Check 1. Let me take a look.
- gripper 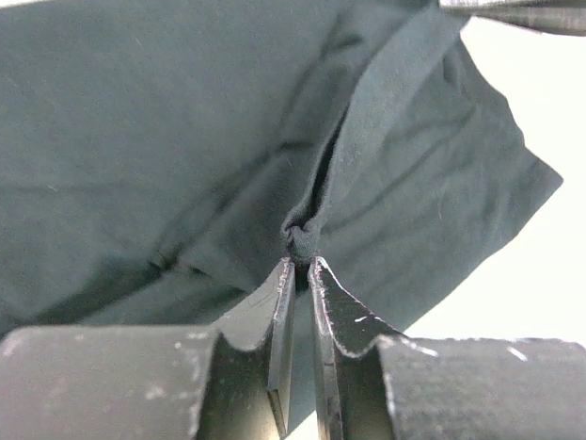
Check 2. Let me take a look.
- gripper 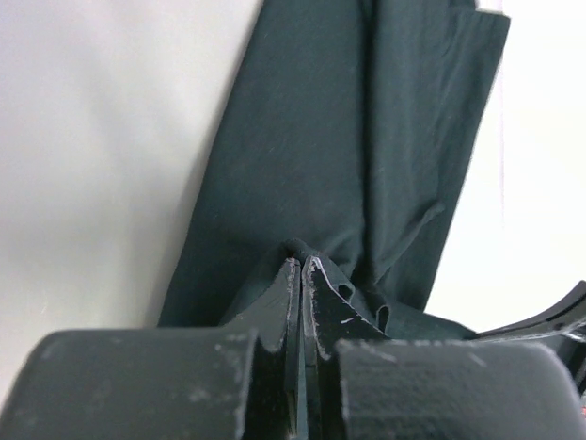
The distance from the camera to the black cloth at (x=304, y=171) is 227mm.
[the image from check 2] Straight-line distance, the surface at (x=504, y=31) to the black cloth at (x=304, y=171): 274mm.
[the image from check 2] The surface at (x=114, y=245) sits 161mm from the camera.
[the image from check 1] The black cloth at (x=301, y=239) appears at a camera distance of 146mm.
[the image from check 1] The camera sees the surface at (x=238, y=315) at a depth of 89mm.
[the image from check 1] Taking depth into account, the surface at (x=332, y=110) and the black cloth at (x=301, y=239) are 104mm apart.
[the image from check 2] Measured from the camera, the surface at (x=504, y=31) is 345mm away.
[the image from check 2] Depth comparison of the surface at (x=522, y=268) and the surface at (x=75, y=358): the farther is the surface at (x=522, y=268).
